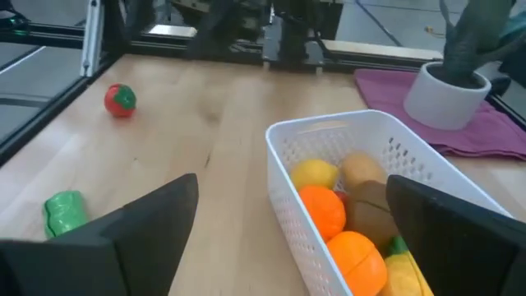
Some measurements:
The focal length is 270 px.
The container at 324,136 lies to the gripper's right.
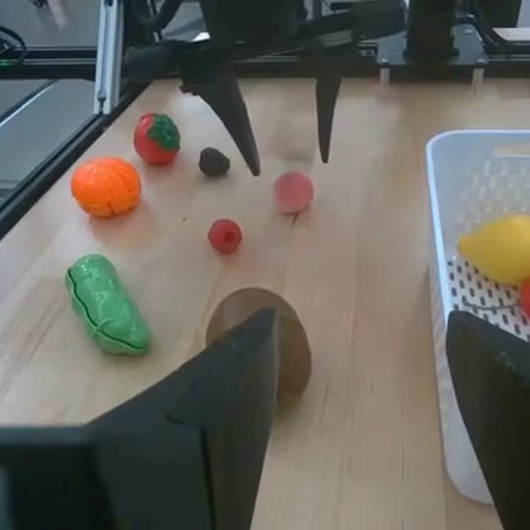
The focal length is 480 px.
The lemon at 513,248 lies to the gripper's right.
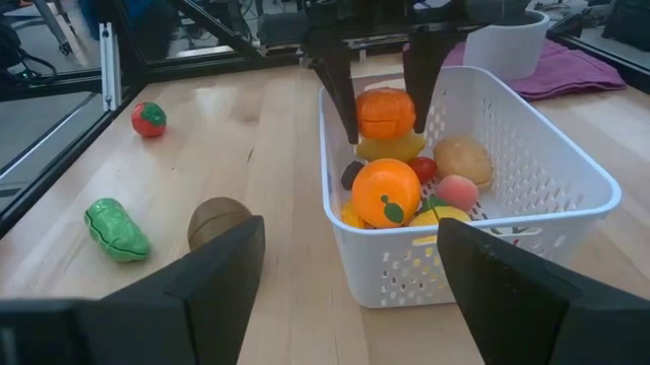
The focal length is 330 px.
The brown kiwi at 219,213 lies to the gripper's left.
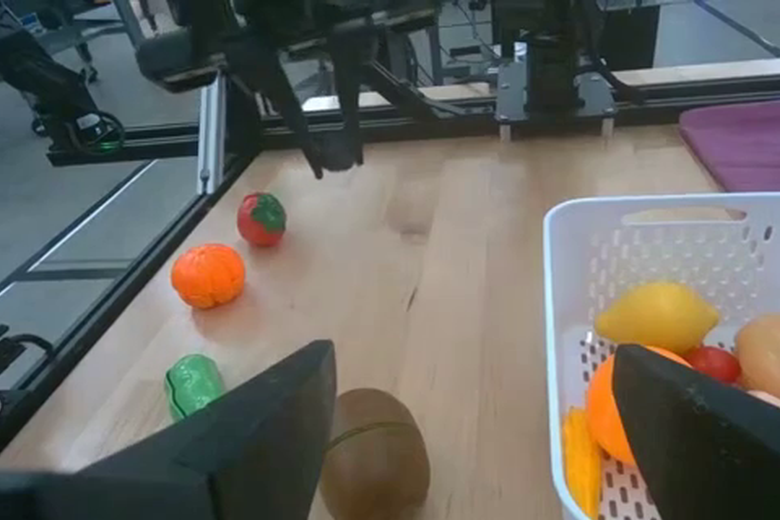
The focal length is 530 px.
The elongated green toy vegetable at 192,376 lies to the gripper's left.
